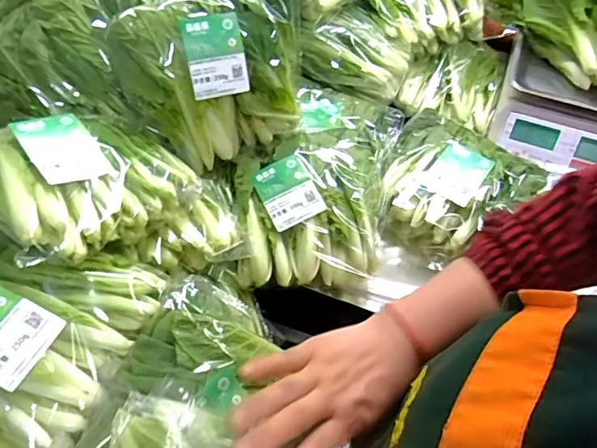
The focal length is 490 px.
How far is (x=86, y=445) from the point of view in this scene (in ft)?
1.190

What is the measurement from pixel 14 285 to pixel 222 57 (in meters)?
0.291

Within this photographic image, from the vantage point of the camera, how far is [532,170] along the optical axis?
0.604 meters

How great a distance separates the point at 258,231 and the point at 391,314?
0.629 ft

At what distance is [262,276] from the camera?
0.520m

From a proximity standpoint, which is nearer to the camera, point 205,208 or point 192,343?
point 192,343

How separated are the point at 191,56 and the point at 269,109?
0.107m

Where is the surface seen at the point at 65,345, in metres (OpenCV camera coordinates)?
(-0.188, 0.098, 0.393)

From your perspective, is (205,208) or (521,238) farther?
(205,208)

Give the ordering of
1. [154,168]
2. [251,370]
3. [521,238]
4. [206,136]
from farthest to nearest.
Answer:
1. [206,136]
2. [154,168]
3. [521,238]
4. [251,370]

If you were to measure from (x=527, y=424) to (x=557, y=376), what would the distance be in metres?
0.026

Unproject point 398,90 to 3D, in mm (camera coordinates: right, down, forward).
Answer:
(141, -189, 689)

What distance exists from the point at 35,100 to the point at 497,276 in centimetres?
52.9

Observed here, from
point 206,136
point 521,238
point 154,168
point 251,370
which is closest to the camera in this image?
point 251,370

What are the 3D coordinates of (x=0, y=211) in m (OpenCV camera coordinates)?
(-0.240, -0.010, 0.394)

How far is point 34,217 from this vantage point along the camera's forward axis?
387 mm

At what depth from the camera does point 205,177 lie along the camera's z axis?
1.866ft

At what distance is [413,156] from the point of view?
0.616 m

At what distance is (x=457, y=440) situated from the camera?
0.761 feet

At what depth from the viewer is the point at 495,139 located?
26.33 inches

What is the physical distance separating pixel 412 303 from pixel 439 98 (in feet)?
1.342

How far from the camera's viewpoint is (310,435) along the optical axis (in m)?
0.327

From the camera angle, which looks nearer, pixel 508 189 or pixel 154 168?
pixel 154 168
